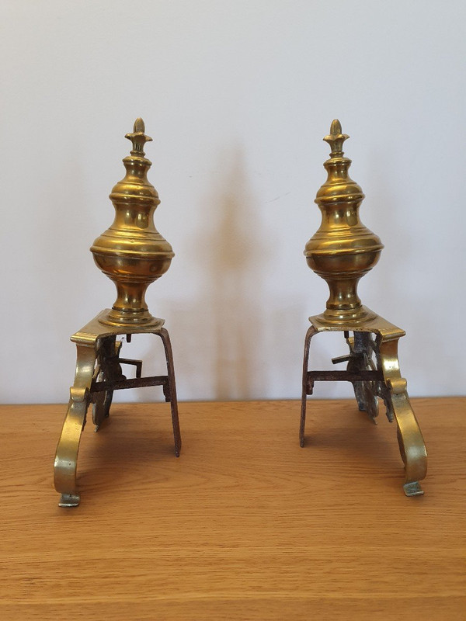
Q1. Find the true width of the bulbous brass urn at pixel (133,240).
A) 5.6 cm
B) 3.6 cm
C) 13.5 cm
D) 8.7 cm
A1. A

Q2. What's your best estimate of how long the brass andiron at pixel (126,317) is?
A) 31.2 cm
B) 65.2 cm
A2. A

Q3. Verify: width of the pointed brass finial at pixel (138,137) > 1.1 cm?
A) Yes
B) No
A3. A

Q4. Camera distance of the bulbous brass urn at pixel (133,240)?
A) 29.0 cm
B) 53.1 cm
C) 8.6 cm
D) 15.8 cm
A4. B

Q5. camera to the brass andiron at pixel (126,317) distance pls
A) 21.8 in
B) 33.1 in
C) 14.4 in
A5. A

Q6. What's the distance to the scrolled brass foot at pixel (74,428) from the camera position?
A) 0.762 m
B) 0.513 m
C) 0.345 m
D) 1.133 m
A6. B

